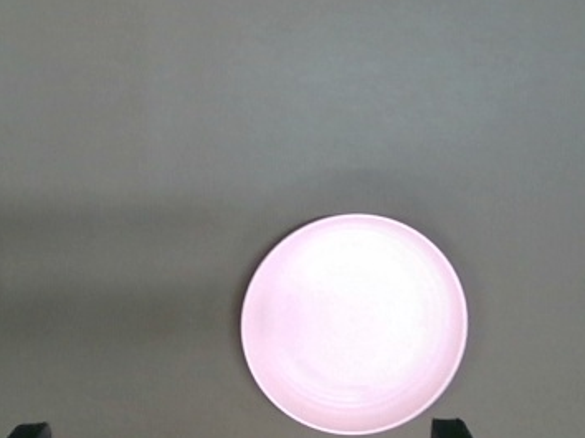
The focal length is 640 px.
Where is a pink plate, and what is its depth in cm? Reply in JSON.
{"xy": [356, 313], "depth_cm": 57.1}
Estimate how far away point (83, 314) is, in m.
0.571
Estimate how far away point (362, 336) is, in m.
0.573
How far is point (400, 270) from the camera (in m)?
0.567
